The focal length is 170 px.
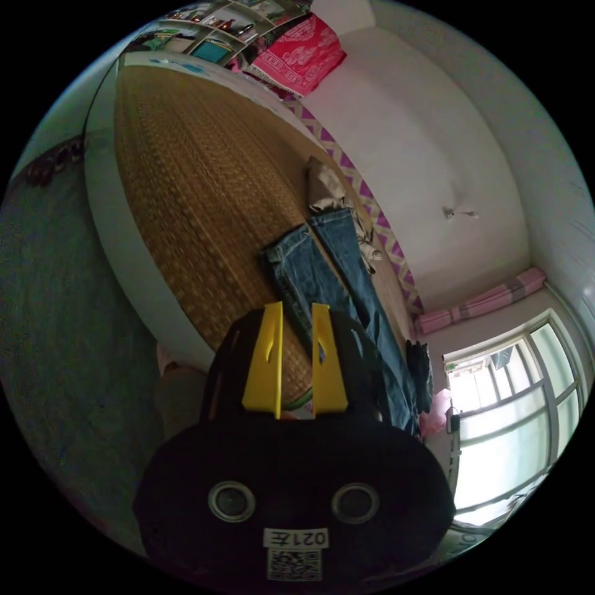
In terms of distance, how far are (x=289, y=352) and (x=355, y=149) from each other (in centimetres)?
215.9

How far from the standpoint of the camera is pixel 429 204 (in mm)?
1426

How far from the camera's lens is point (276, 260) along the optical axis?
216 mm

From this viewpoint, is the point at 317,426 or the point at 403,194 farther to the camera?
the point at 403,194

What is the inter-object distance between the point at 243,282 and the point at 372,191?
6.679 feet

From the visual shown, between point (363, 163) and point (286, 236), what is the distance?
1.966 m

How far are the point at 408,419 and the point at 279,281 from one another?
2.664 feet

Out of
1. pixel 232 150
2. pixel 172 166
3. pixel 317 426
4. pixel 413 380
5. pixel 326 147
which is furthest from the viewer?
pixel 326 147

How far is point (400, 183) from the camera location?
4.733ft

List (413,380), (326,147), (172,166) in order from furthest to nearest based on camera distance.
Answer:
1. (326,147)
2. (413,380)
3. (172,166)

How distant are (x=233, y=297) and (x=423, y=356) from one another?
106.5cm

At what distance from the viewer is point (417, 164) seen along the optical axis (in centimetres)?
125.1

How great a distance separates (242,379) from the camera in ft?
0.230

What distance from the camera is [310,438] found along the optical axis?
45mm

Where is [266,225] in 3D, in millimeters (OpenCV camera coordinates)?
(-52, -119, 257)

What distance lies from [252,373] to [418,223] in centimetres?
224.1

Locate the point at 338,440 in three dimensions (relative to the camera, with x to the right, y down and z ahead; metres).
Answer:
(0.012, 0.044, 0.044)

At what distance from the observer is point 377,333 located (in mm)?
559

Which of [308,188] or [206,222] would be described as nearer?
[206,222]

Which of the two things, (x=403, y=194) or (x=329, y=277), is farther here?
(x=403, y=194)

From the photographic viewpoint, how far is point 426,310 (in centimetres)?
203.6

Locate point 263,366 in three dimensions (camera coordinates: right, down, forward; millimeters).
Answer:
(-17, 30, 76)

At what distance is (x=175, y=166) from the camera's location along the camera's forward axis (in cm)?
15.1
